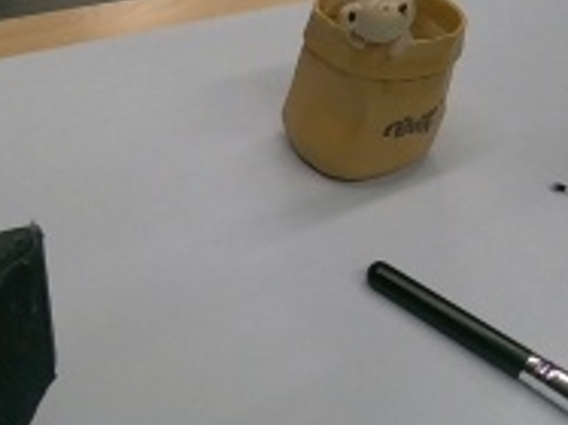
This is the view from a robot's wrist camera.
Tell me which of the surface at (408, 283) and the surface at (448, 159) is more distant from the lens.
A: the surface at (408, 283)
B: the surface at (448, 159)
B
Tell me which of the surface at (290, 417) and the surface at (153, 277) is more distant from the lens.
A: the surface at (153, 277)
B: the surface at (290, 417)
A
Tell me which of the surface at (259, 359) and the surface at (523, 210) is more distant from the lens.
A: the surface at (259, 359)
B: the surface at (523, 210)
B
The surface at (438, 34) — depth?
A: 343 millimetres
B: 217 millimetres
A
Find the real distance, not the image one, between the surface at (523, 210) and the surface at (153, 277).
A: 190 millimetres
B: 90 millimetres
A
Tell me how far it is between the surface at (438, 34) and the surface at (448, 159).
A: 39 millimetres
B: 68 millimetres
B
Distance, the surface at (408, 283) to the surface at (290, 417)?
A: 79 millimetres
B: 42 millimetres
C: 146 millimetres
A
